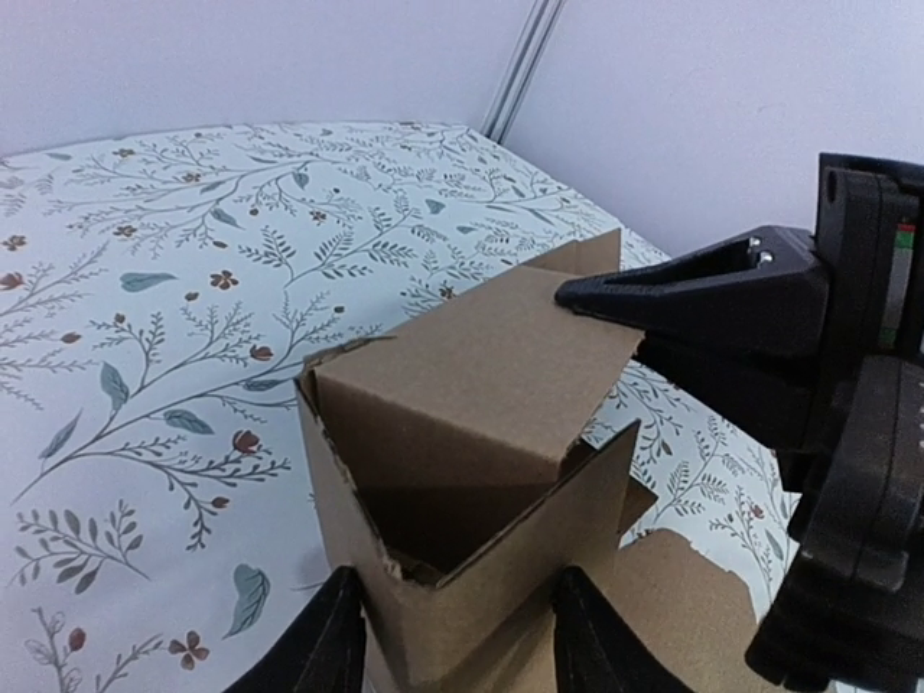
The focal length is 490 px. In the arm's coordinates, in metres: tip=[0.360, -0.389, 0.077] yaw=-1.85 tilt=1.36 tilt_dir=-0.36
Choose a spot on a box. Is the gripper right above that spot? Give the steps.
Box: pixel (459, 484)
Spot straight below the gripper: (459, 593)
Offset right in the image ≈ -0.007 m
Offset up in the image ≈ 0.016 m
Image right, in the arm's axes = (cos(yaw), sin(yaw)) = (cos(-1.85), sin(-1.85)) = (-0.276, -0.961)
Image up, in the arm's axes = (-sin(yaw), cos(yaw)) = (0.961, -0.276)
Move = offset right × image right + offset up × image up = -0.007 × (-0.276, -0.961) + 0.016 × (0.961, -0.276) = (0.017, 0.002) m
Goal = tip + move = (0.360, -0.389) + (0.017, 0.002) = (0.377, -0.387) m
Length of the move = √(0.017² + 0.002²) = 0.017 m
Lined up (within 0.02 m)? 0.017 < 0.02, so yes
